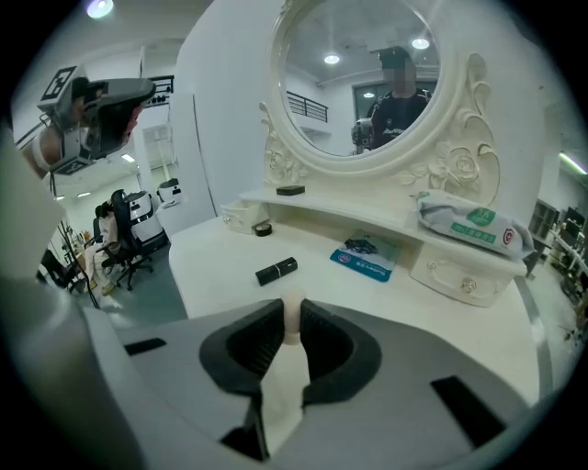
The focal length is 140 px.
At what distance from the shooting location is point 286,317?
96 mm

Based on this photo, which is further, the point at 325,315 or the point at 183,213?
the point at 183,213

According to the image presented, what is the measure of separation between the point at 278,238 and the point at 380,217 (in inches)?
9.56

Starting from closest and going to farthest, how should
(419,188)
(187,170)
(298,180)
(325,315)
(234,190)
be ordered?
(325,315), (419,188), (298,180), (234,190), (187,170)

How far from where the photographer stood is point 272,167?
1.538 feet

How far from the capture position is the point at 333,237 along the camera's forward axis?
33.9cm

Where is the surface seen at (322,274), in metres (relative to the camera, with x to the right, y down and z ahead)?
(0.050, 0.072, 0.232)

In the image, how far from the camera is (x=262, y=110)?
39.7 cm

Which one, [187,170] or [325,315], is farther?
[187,170]

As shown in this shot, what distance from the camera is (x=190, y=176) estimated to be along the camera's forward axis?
1173mm

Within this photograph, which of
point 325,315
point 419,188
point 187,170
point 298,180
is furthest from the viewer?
point 187,170

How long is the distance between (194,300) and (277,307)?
204mm

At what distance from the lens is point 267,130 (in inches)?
16.87

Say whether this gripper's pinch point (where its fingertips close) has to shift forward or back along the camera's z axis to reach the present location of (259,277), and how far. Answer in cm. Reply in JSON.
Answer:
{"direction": "forward", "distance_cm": 11.0}

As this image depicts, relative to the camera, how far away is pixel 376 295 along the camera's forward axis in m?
0.180

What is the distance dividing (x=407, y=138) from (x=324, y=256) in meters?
0.289

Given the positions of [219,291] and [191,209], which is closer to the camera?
[219,291]

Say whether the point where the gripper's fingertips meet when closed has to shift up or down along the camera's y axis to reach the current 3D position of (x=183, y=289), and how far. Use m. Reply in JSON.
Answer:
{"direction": "down", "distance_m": 0.058}

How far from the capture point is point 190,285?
0.749 feet

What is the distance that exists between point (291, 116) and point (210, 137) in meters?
0.911

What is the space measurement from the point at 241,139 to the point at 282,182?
0.398 m

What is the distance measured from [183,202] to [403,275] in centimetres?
170.1

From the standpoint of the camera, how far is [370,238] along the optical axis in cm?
30.7

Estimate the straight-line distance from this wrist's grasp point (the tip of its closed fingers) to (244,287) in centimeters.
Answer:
14.4

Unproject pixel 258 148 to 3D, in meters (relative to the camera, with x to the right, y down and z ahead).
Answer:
(-0.154, -0.378, 0.549)

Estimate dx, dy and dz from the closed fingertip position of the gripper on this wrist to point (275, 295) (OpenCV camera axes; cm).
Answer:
(-2.1, 4.3, 9.7)

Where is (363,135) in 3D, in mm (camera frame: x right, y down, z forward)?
(174, -244, 281)
